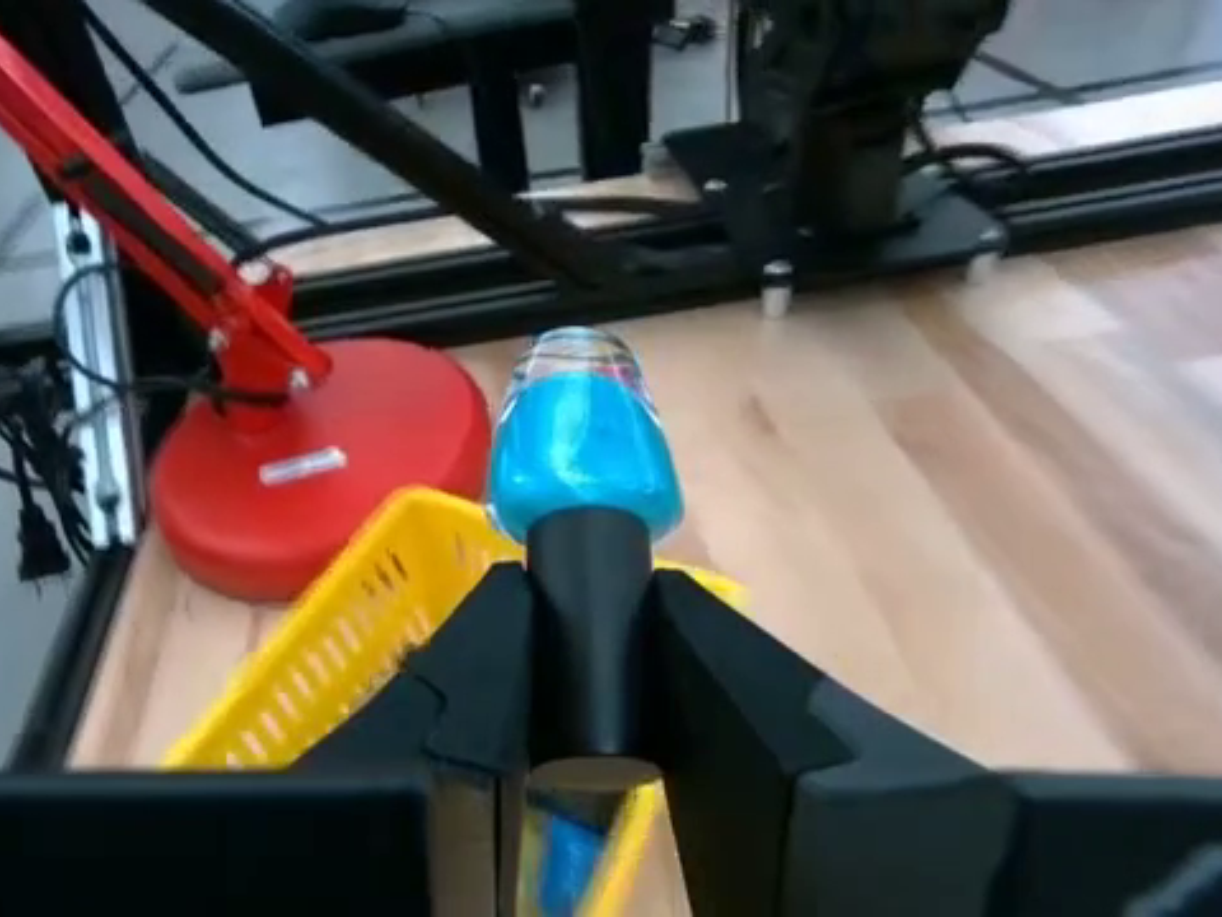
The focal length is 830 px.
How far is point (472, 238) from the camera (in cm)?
51.1
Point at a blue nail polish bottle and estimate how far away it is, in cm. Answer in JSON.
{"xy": [581, 454], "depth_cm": 10.3}
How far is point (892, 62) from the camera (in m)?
0.360
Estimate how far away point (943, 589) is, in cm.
28.0
